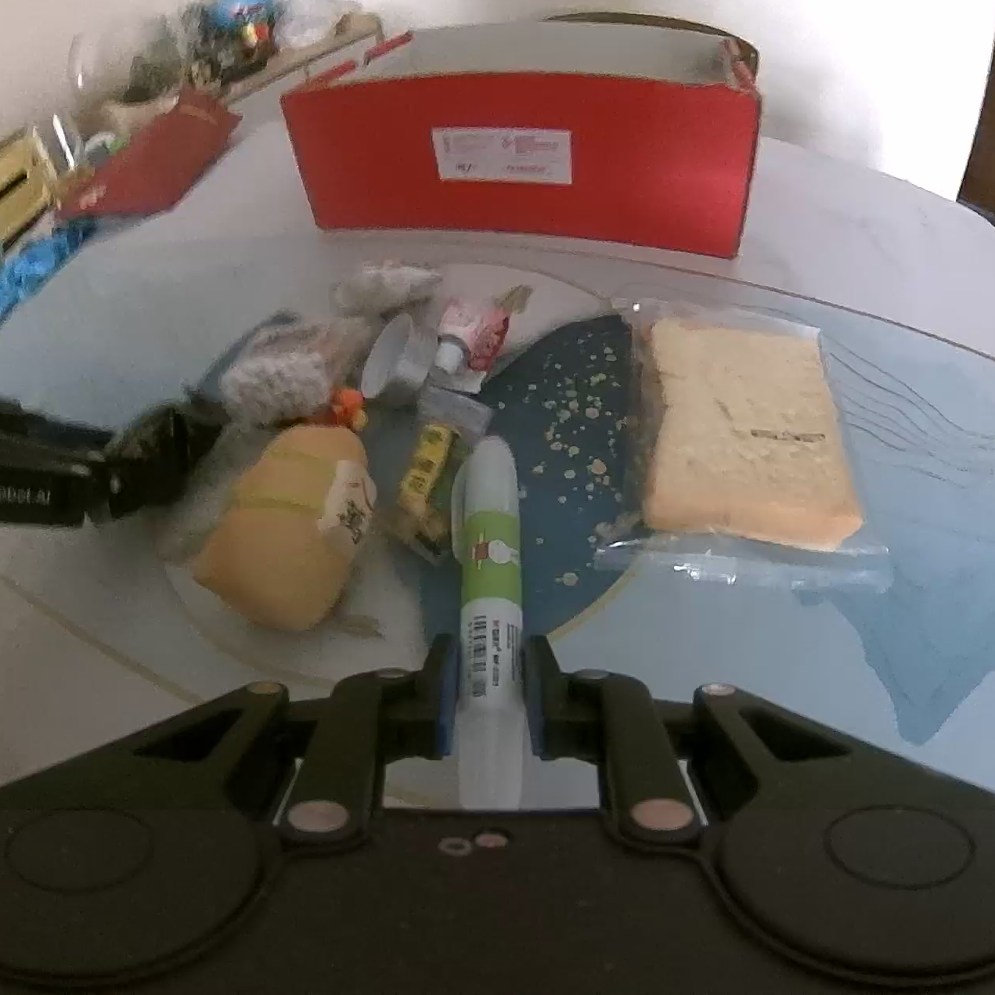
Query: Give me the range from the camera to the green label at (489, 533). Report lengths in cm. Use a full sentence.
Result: The green label at (489, 533) lies at roughly 15.1 centimeters from the camera.
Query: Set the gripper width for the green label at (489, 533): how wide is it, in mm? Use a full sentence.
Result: The green label at (489, 533) has a width of 15 millimeters.
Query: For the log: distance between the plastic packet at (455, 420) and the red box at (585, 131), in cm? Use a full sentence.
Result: The distance of the plastic packet at (455, 420) from the red box at (585, 131) is about 17.7 centimeters.
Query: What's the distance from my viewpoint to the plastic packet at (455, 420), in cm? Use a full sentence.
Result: The estimated depth of the plastic packet at (455, 420) from the camera is 22.8 centimeters.
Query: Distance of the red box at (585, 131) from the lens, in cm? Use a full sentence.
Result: In this image, the depth of the red box at (585, 131) is roughly 25.5 centimeters.
